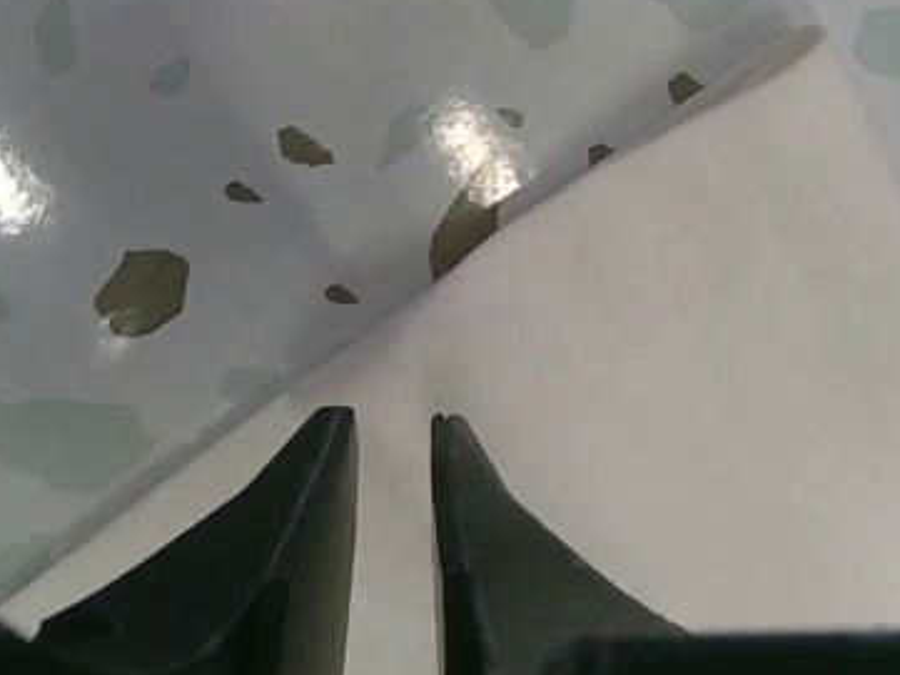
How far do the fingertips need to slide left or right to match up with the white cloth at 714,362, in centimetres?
Right by 6.4 cm

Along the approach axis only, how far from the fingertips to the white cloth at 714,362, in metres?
Approximately 0.038 m

